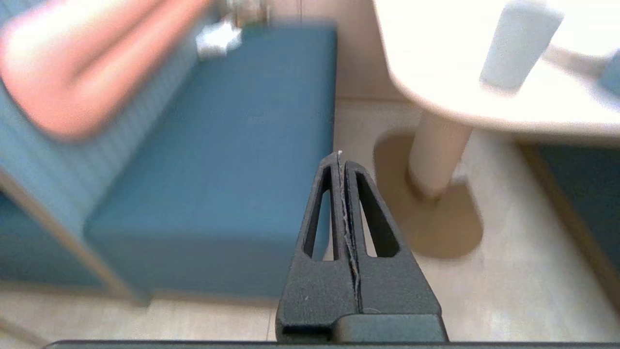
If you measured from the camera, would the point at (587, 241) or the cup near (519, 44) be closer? The cup near (519, 44).
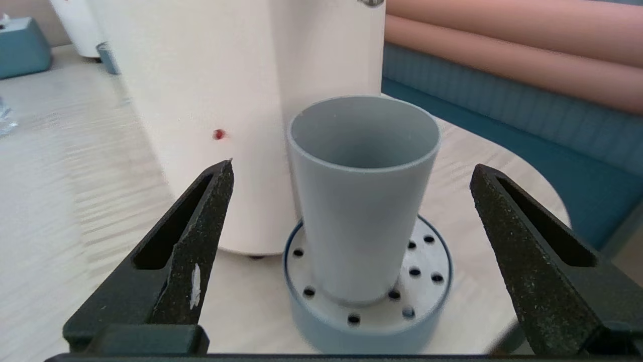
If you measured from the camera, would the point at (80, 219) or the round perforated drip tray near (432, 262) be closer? The round perforated drip tray near (432, 262).
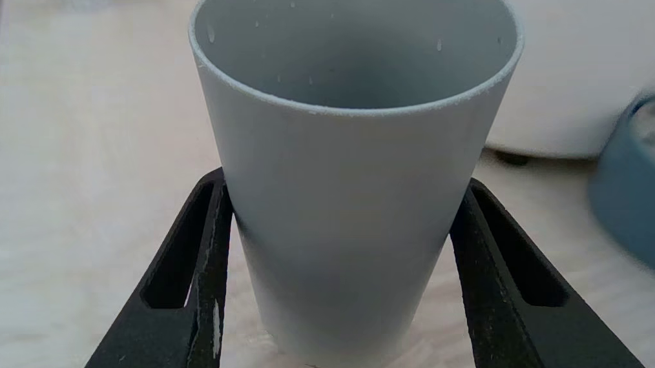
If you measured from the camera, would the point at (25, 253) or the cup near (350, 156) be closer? The cup near (350, 156).
